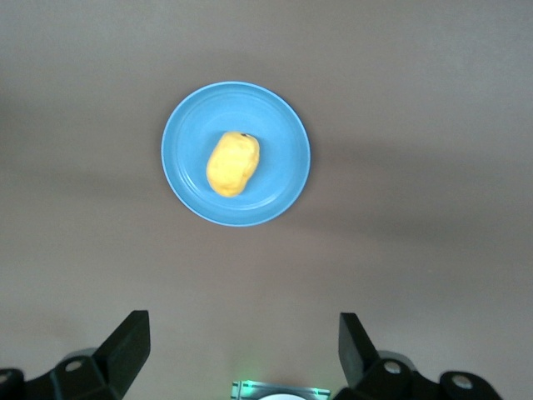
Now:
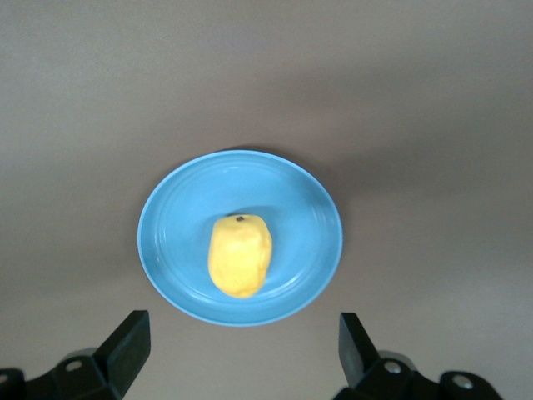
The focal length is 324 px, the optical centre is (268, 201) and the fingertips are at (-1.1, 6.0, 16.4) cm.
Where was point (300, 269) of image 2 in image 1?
[268, 196]
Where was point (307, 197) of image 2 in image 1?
[294, 142]
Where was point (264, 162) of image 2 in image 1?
[274, 106]
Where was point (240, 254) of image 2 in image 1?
[235, 157]
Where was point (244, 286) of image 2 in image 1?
[229, 182]
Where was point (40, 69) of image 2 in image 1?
out of view
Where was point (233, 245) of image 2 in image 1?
[233, 149]
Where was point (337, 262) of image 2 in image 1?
[297, 196]
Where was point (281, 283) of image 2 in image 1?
[252, 202]
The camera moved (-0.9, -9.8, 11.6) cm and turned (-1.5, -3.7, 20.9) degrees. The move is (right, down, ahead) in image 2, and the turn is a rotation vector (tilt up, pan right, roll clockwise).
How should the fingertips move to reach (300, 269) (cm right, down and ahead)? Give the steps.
In image 1: (268, 196)
Lens distortion: small
Corrected for the turn = (268, 196) rotated by (1.5, 3.7, -20.9) degrees = (285, 184)
Disparity in y = 184 - 269 = -85 px
Pixels from centre = 184 - 201 = -17 px
Depth = (focal length · move down - pixels from centre · move ahead) / disparity = (324 · (-9.8) - (-17) · 11.6) / (-85) = (-3175.2 - (-197.2)) / (-85) = -2978 / (-85) = 35.0 cm
Right of the camera = (x - centre x) · depth / focal length = (300 - 268) · 35.0 / 324 = 3.5 cm
Down from the camera = (y - centre y) · depth / focal length = (269 - 201) · 35.0 / 324 = 7.3 cm
Offset = (right, down, depth) - fingertips = (3.5, 7.3, 35.0) - (-1.1, 6.0, 16.4) = (4.6, 1.3, 18.6) cm
Would the fingertips close on that exact spot? no
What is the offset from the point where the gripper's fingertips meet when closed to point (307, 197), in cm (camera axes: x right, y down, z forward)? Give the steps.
In image 1: (294, 142)
Lens distortion: small
Corrected for the turn = (294, 142) rotated by (1.5, 3.7, -20.9) degrees = (290, 124)
Disparity in y = 124 - 197 = -73 px
Pixels from centre = 124 - 201 = -77 px
Depth = (focal length · move down - pixels from centre · move ahead) / disparity = (324 · (-9.8) - (-77) · 11.6) / (-73) = (-3175.2 - (-893.2)) / (-73) = -2282 / (-73) = 31.3 cm
Right of the camera = (x - centre x) · depth / focal length = (307 - 268) · 31.3 / 324 = 3.8 cm
Down from the camera = (y - centre y) · depth / focal length = (197 - 201) · 31.3 / 324 = -0.4 cm
Offset = (right, down, depth) - fingertips = (3.8, -0.4, 31.3) - (-1.1, 6.0, 16.4) = (4.9, -6.4, 14.9) cm
Would the fingertips close on that exact spot? no
